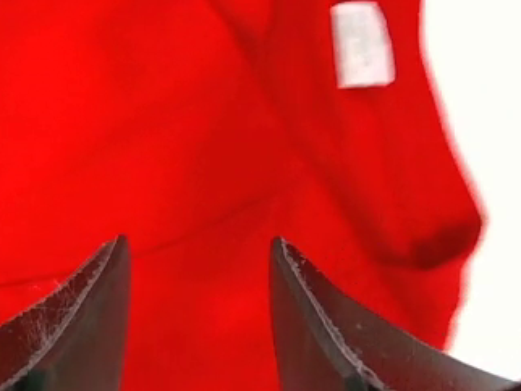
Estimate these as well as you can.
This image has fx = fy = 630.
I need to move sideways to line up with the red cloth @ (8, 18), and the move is 55mm left.
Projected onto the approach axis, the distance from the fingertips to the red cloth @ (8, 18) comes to 72mm.
